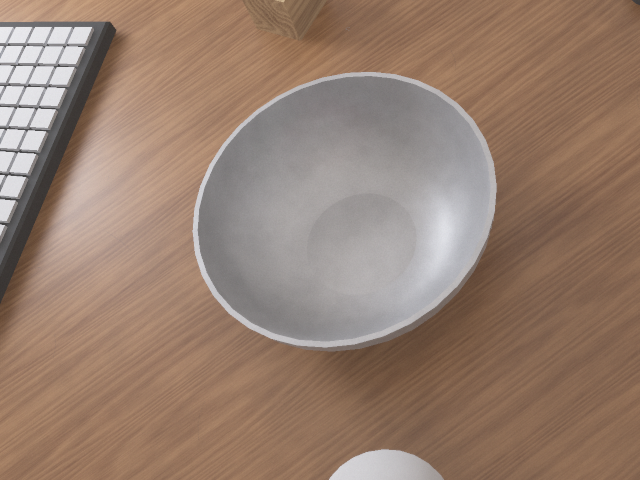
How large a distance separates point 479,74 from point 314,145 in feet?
0.382

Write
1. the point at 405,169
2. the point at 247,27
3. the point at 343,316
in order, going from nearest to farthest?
1. the point at 343,316
2. the point at 405,169
3. the point at 247,27

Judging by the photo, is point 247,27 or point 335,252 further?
point 247,27

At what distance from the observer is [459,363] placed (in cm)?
42.9

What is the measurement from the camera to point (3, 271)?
0.533 m

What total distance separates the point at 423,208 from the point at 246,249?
10.7 centimetres

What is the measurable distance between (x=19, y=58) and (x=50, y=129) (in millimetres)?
84

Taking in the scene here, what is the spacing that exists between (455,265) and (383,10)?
215 mm

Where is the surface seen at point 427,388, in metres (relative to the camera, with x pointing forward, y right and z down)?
(0.428, 0.058, 0.079)

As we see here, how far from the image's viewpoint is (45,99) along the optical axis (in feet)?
1.927

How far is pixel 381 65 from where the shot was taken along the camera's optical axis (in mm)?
535

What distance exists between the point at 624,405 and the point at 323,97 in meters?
0.238

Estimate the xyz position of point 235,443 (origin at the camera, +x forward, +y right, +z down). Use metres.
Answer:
(0.444, -0.047, 0.113)

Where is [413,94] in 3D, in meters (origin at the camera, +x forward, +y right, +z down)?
(0.456, 0.053, -0.083)

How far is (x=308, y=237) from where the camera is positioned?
19.14 inches

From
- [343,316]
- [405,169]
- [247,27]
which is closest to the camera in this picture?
[343,316]

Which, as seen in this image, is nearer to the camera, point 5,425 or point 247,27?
point 5,425

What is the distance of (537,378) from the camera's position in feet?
1.357

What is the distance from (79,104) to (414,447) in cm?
35.3

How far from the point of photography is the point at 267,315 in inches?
17.43

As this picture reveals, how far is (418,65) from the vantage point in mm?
527

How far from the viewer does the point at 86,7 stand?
64.8 cm

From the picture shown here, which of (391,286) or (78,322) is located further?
(78,322)
